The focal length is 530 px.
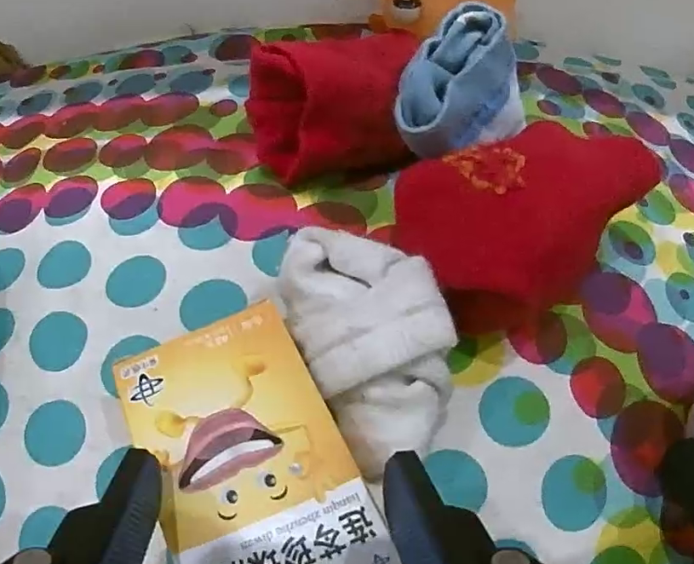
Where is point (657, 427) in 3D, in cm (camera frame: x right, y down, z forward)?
(11.1, 4.8, 15.6)

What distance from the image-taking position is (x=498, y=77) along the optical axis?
0.17 m

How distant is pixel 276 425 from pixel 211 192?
0.12 meters

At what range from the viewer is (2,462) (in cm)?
14.2

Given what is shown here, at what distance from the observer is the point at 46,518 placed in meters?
0.13

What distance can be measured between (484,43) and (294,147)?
0.286ft

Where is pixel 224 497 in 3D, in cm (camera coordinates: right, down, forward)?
(-2.8, 5.1, 11.4)

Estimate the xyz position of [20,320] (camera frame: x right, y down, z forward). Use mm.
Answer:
(-127, 14, 175)

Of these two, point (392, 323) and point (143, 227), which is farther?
point (143, 227)

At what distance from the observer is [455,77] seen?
0.17 metres

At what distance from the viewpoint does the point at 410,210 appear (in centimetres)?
16.4

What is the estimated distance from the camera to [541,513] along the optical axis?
14.0cm

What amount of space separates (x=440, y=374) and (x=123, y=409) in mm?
85

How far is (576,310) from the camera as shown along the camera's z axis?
18.3cm

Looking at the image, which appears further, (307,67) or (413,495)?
(307,67)

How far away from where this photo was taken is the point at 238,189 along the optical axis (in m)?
0.21

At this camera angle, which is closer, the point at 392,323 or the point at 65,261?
the point at 392,323

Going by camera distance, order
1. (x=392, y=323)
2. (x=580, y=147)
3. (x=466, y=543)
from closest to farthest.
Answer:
(x=466, y=543) < (x=392, y=323) < (x=580, y=147)

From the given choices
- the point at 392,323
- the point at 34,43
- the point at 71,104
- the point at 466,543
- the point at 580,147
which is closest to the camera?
the point at 466,543

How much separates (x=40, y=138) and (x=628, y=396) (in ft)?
0.99

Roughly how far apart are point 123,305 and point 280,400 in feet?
0.28

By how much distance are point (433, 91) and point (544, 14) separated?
0.19 m

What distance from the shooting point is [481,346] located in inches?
6.85
